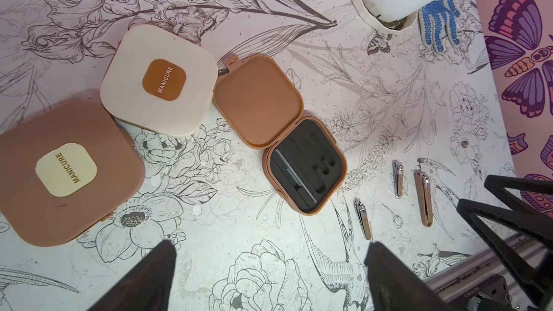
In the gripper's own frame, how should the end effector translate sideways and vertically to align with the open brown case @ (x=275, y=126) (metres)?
0.004 metres to the right / 0.058 metres down

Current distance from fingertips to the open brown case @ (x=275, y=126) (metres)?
Approximately 0.231 metres

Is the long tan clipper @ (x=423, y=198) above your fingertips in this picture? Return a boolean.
True

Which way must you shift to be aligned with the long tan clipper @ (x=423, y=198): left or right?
Right

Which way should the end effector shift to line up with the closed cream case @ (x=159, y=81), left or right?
Left

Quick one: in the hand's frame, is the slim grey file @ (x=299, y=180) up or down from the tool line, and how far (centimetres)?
11.3 centimetres down

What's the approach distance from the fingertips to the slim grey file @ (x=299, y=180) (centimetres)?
Approximately 18.4 centimetres

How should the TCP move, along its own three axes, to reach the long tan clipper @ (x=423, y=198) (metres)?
0.264 metres to the right / 0.197 metres down / 0.237 metres forward

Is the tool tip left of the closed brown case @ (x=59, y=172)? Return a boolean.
False

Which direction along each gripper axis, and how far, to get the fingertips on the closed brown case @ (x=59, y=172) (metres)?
0.198 metres to the left / 0.043 metres down / 0.108 metres forward

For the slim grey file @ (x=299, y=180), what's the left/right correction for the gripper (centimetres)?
3.6 centimetres to the right

